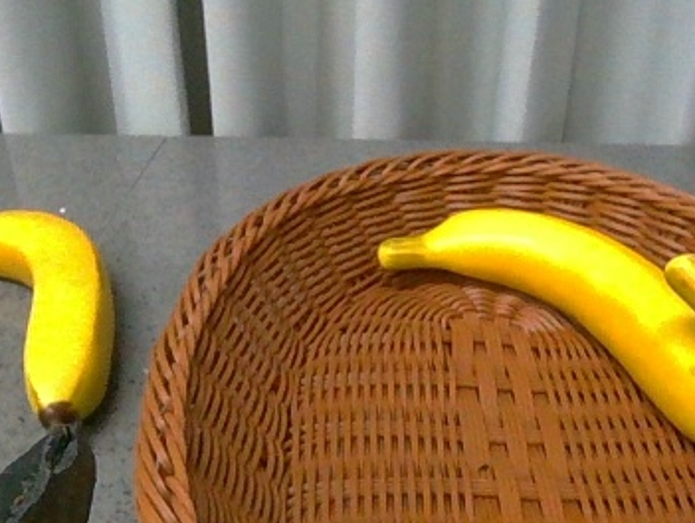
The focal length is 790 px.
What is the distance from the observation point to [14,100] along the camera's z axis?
629 mm

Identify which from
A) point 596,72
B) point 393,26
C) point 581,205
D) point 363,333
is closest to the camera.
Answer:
point 363,333

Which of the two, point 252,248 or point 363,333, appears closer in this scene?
point 252,248

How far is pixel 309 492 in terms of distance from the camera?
29.0 centimetres

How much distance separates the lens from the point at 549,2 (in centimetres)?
58.7

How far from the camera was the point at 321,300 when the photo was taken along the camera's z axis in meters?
0.385

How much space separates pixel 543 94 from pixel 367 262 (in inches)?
11.64

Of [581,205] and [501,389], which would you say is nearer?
[501,389]

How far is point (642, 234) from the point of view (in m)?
0.396

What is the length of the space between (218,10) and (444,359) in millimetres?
354

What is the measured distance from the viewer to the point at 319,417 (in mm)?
324

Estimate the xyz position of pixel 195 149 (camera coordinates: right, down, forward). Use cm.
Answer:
(-11.9, -8.7, 61.1)

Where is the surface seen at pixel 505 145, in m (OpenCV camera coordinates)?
(0.127, -0.094, 0.642)

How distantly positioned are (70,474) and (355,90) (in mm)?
561

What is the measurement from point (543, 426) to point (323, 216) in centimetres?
14.5

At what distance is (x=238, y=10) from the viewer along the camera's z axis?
588 millimetres

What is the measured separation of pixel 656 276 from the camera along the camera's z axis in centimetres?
35.2

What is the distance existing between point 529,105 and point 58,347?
1.413 feet

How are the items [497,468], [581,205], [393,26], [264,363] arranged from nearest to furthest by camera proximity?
[497,468] → [264,363] → [581,205] → [393,26]

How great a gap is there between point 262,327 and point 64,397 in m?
0.086

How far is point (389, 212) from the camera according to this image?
1.360ft

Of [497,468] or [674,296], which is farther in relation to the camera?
[674,296]

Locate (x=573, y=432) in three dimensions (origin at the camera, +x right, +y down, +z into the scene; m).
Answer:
(0.091, 0.069, 0.320)
